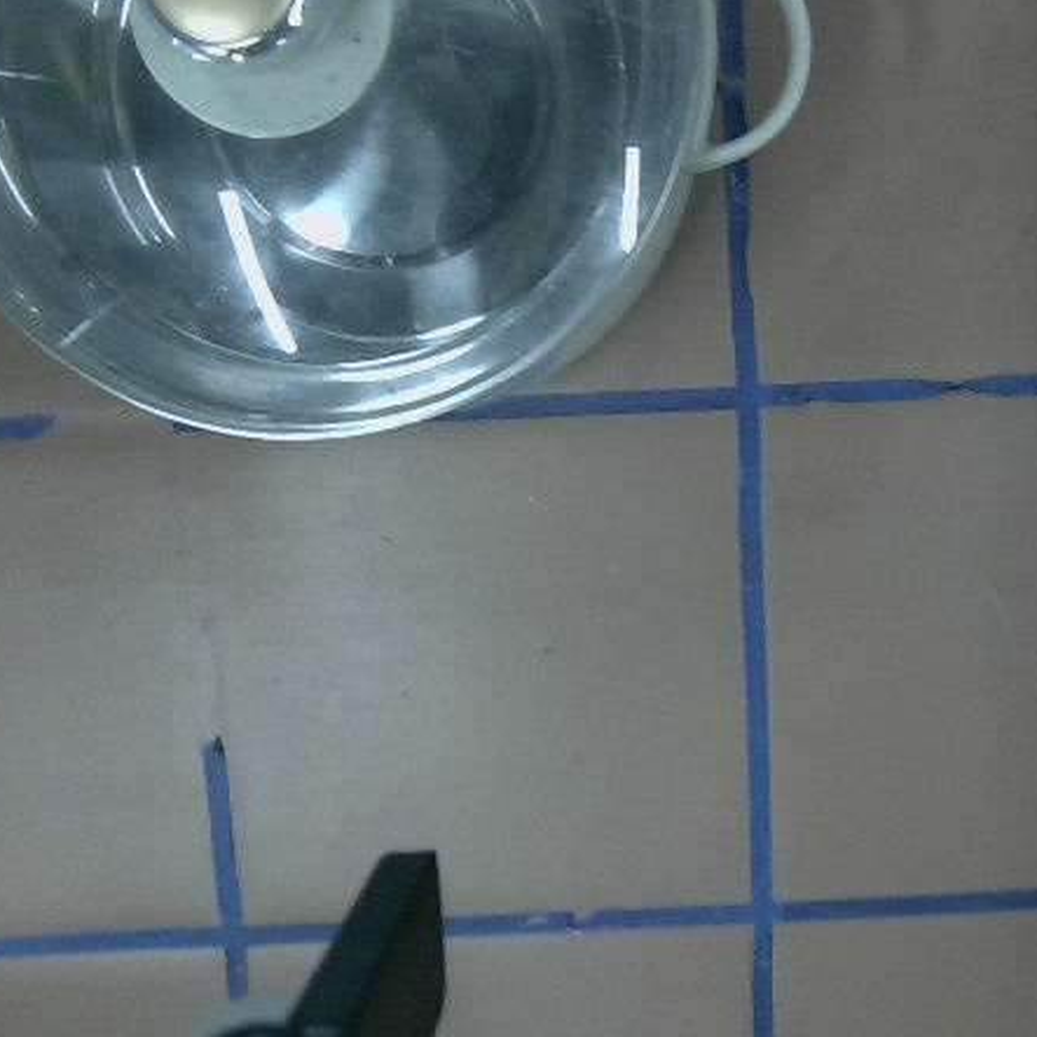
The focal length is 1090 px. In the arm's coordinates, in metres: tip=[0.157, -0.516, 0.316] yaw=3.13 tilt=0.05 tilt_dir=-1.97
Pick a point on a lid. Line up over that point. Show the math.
Lid: at (406, 239)
Going straight down, the gripper lands at: (699, 560)
Error right in the image: about -0.112 m
Error up in the image: about 0.136 m
Image right, in the arm's axes = (cos(yaw), sin(yaw)) = (cos(3.13), sin(3.13)) = (-1.000, 0.012)
Image up, in the arm's axes = (-sin(yaw), cos(yaw)) = (-0.012, -1.000)
Move = error right * image right + error up * image up = -0.112 * (-1.000, 0.012) + 0.136 * (-0.012, -1.000) = (0.110, -0.137) m
Target = tip + move = (0.157, -0.516) + (0.110, -0.137) = (0.267, -0.653) m
Length of the move = sqrt(0.110^2 + (-0.137)^2) = 0.176 m
Lined up before the move (within 0.02 m)? 0.176 >= 0.02, so no
